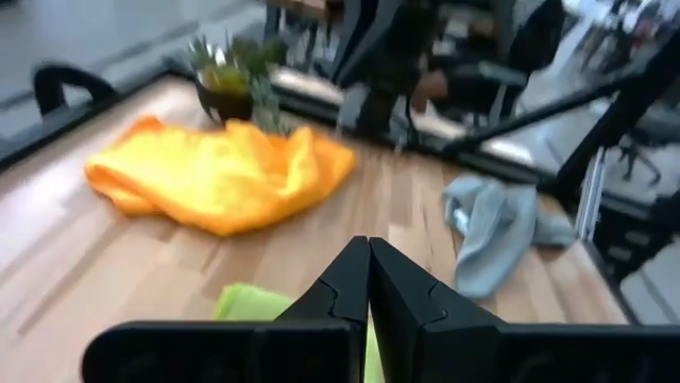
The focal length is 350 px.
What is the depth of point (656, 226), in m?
0.614
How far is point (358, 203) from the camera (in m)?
0.459
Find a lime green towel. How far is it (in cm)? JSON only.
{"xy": [235, 303], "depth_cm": 29.5}
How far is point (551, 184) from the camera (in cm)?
60.8
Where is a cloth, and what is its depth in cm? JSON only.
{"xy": [230, 179], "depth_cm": 39.3}
